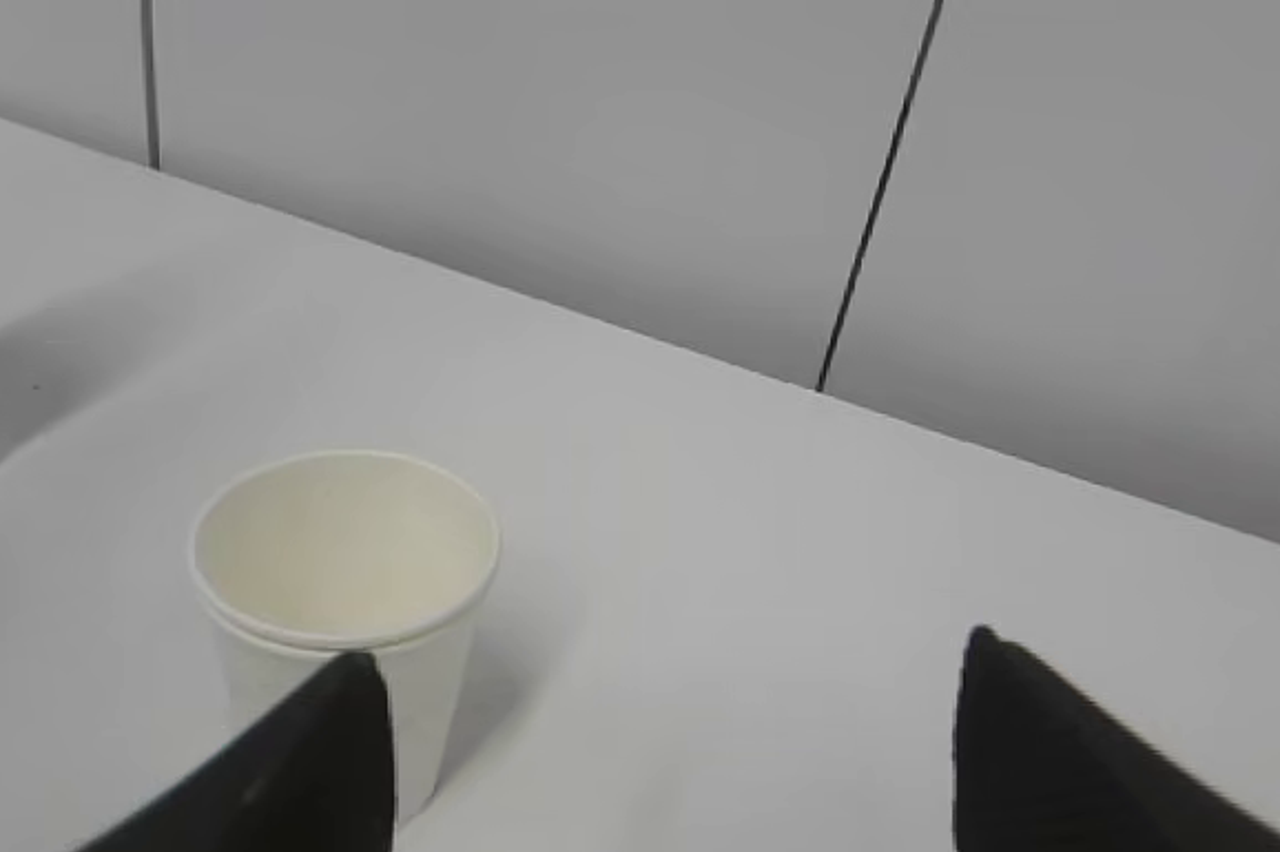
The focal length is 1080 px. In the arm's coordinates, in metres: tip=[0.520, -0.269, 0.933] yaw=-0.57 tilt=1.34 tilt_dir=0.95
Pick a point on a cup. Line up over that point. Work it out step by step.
Cup: at (344, 598)
Where the gripper would land: below the image
Offset right in the image ≈ -0.063 m
Offset up in the image ≈ 0.141 m
Image right, in the arm's axes = (cos(yaw), sin(yaw)) = (cos(-0.57), sin(-0.57)) = (0.842, -0.540)
Image up, in the arm's axes = (-sin(yaw), cos(yaw)) = (0.540, 0.842)
Move = offset right × image right + offset up × image up = -0.063 × (0.842, -0.540) + 0.141 × (0.540, 0.842) = (0.023, 0.153) m
New position = tip + move = (0.520, -0.269) + (0.023, 0.153) = (0.543, -0.116) m
Length of the move = √(0.023² + 0.153²) = 0.155 m
Lined up already (within 0.02 m)? 0.155 ≥ 0.02, so no
